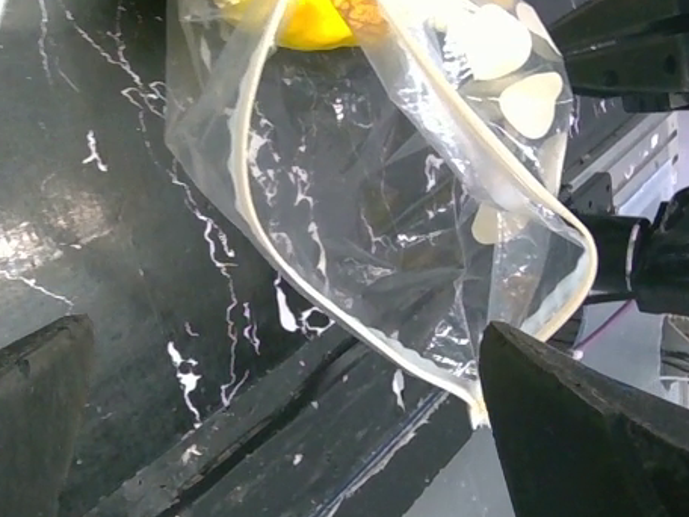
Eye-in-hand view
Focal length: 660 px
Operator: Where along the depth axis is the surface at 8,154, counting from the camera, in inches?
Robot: 8.6 inches
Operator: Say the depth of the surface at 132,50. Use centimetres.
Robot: 25.0 centimetres
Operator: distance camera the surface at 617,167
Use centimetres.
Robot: 65.1 centimetres
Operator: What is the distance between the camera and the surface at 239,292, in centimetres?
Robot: 30.6 centimetres
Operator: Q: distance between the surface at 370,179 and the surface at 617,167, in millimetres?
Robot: 378 millimetres
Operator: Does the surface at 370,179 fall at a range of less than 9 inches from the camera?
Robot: No
